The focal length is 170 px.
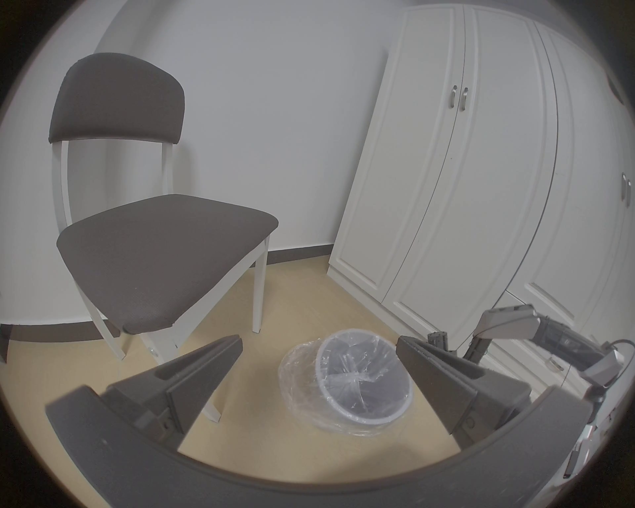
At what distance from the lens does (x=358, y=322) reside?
76.7cm

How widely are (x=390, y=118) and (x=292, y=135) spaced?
464 mm

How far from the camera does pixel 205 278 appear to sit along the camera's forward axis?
0.545 feet

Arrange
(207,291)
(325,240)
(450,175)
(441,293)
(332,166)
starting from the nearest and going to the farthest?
(207,291)
(450,175)
(441,293)
(332,166)
(325,240)

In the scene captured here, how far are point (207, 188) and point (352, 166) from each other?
0.851 meters

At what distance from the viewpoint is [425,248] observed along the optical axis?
1.999 feet

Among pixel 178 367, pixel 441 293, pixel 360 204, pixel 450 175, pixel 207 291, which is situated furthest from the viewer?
pixel 360 204

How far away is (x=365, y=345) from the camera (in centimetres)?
40.2

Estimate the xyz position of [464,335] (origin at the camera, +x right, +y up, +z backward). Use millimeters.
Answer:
(578, -316, -500)

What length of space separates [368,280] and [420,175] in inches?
21.33

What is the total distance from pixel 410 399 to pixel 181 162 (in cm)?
98.5

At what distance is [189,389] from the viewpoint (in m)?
0.046

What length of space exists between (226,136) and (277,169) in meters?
0.278

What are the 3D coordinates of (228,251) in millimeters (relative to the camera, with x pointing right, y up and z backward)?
(-123, 5, -220)

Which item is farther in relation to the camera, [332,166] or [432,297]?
[332,166]

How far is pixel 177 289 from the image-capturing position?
0.442 ft

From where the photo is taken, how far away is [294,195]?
88.7cm

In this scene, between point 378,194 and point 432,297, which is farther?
point 378,194

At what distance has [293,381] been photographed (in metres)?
0.299

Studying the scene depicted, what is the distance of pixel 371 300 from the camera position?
0.844 m

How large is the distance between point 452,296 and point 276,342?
0.691m

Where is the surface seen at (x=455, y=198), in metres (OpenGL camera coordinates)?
(0.504, 0.206, -0.498)

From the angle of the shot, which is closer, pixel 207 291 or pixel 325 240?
pixel 207 291
